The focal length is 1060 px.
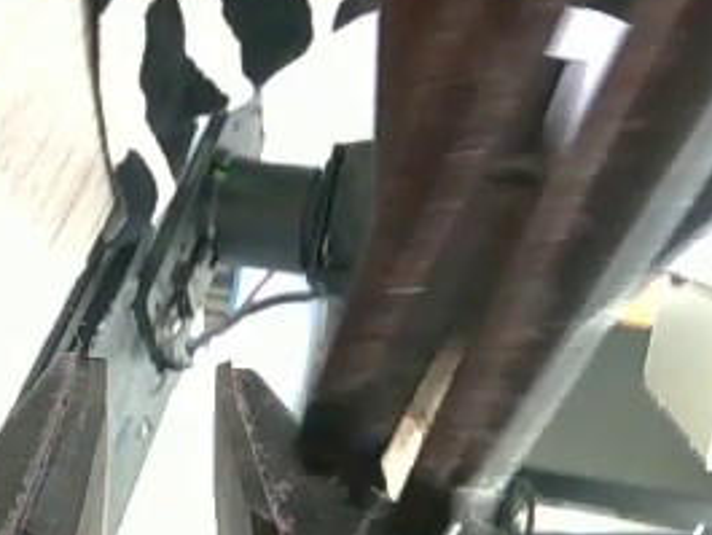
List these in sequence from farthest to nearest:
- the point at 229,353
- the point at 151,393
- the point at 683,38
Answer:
the point at 229,353 → the point at 151,393 → the point at 683,38

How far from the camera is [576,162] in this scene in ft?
0.255

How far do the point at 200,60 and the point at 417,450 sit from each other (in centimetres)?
40.0

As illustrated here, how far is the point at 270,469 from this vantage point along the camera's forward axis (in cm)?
9.9

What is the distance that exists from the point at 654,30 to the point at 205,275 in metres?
0.517

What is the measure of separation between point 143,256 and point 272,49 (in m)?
0.120

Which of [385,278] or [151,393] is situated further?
[151,393]

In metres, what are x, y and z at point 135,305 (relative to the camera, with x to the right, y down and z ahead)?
(-0.108, 0.019, 0.511)

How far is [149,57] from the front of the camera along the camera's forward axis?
0.442 metres

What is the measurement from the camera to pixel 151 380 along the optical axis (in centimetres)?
54.9

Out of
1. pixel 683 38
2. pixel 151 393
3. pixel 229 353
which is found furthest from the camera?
pixel 229 353

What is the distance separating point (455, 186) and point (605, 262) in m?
0.012

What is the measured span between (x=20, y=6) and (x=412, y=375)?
1.070 feet

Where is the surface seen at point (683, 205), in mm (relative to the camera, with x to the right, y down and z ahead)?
(24, -5, 82)

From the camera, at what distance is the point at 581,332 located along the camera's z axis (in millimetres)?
79

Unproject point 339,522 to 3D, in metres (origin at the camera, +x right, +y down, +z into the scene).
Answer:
(-0.001, 0.021, 0.087)

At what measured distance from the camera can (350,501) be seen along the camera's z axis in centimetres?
9.2

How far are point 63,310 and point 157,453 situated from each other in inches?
6.33

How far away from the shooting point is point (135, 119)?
0.456 metres

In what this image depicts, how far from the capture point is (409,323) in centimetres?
8.2

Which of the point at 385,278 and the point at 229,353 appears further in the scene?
the point at 229,353

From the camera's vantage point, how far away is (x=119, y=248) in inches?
19.31
